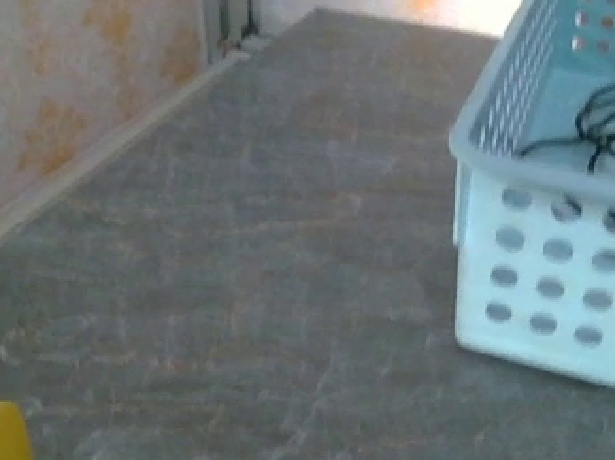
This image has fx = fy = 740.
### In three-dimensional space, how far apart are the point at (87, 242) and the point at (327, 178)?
11.2 cm

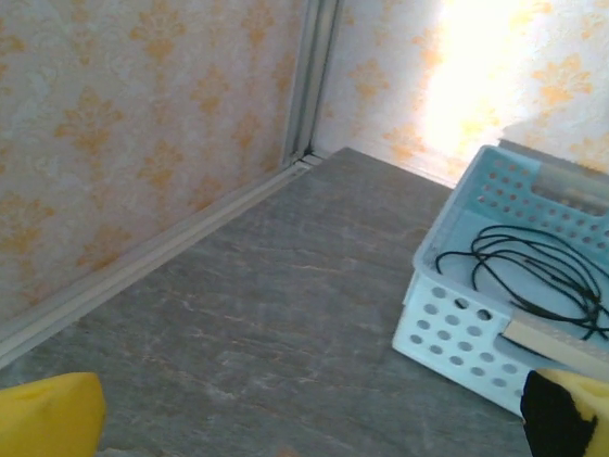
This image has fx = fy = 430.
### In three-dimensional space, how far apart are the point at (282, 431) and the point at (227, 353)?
6.6 cm

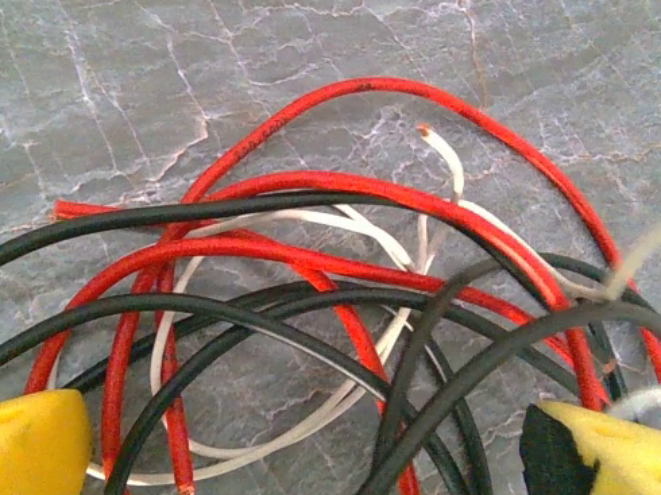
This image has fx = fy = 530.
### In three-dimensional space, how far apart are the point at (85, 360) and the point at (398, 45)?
10.9 cm

